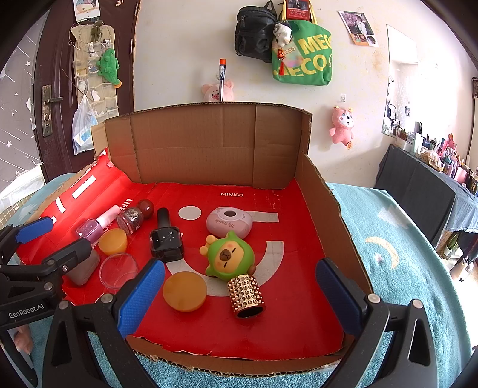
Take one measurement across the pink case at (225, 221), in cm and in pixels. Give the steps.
True size ≈ 5.2 cm
Edge pixels: (206, 221), (252, 223)
Size in the image = √((252 − 206)² + (223 − 221)²) = 46 px
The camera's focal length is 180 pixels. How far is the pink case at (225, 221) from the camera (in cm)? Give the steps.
Distance = focal length × true size / size in the image = 180 × 5.2 / 46 = 20.3 cm
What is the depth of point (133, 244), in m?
0.188
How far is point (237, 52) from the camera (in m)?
0.748
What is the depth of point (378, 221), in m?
0.246
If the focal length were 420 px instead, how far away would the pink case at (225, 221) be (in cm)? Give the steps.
Distance = focal length × true size / size in the image = 420 × 5.2 / 46 = 47.5 cm
